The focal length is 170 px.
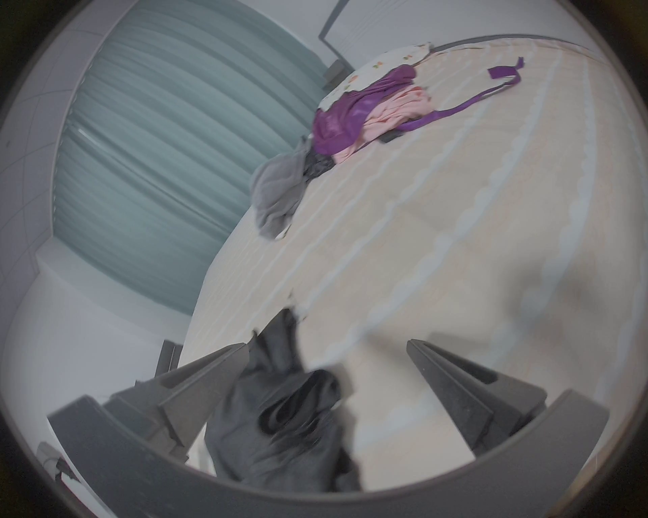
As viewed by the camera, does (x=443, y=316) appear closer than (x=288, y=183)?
Yes

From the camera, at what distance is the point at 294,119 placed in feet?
3.799

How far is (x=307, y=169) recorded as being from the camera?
0.423 meters

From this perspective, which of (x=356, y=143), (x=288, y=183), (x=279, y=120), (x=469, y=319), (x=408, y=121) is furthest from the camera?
(x=279, y=120)

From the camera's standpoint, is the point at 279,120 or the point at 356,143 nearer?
the point at 356,143

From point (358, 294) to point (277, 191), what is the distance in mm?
329

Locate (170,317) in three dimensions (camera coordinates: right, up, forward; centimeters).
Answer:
(-212.0, -80.4, 186.9)

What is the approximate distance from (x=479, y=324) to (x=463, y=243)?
0.061 meters

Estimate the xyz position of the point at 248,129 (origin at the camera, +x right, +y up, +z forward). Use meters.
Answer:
(-0.586, 1.017, 1.112)

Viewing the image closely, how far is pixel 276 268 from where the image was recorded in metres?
0.323

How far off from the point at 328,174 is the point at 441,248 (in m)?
0.322

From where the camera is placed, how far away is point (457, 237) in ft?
0.384

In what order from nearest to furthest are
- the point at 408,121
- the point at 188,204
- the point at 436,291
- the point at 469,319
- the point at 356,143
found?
the point at 469,319 → the point at 436,291 → the point at 408,121 → the point at 356,143 → the point at 188,204

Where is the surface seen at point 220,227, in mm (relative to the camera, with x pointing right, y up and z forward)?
(-988, 311, 1521)

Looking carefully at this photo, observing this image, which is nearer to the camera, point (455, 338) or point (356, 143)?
point (455, 338)

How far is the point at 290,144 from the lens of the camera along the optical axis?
1.270 m

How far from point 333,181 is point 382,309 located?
10.97 inches

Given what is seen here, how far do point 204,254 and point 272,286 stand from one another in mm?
1771

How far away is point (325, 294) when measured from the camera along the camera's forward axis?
19.7 cm

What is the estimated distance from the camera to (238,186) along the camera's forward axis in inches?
53.36

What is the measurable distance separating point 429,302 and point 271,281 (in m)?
0.265

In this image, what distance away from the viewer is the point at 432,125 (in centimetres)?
19.4

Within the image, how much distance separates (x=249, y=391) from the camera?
18.1cm
